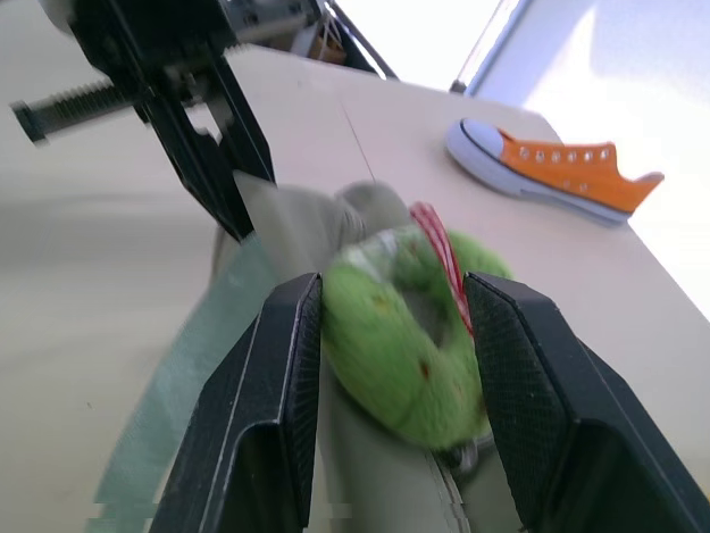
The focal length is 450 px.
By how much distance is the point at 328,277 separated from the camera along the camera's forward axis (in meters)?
0.10

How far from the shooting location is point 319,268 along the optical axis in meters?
0.12

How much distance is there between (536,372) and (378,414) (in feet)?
0.14

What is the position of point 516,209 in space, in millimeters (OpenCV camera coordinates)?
(193, -68, 538)

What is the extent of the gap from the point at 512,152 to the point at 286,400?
0.52 m

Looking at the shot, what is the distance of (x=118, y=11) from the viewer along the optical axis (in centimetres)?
13.1

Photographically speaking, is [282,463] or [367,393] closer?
[282,463]

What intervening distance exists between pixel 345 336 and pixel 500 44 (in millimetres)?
1145

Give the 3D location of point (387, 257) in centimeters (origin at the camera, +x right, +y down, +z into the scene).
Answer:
(0.9, -0.2, 12.1)

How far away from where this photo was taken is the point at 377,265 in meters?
0.11

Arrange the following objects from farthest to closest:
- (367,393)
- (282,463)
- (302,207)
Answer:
(302,207), (367,393), (282,463)

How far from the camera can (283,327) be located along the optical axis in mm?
72

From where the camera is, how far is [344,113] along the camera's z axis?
542 mm

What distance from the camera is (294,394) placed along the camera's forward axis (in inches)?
2.49

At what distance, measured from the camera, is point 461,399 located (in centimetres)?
10.3

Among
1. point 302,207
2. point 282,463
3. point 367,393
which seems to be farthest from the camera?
point 302,207

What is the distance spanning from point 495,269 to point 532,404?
51 millimetres

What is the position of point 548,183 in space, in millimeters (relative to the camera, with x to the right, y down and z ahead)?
(229, -99, 534)

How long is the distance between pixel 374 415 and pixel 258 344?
42 millimetres

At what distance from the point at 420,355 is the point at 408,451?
0.02 metres

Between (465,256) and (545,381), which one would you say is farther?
(465,256)

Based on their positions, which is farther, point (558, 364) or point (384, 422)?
point (384, 422)

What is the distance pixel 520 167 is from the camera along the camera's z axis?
0.52 meters
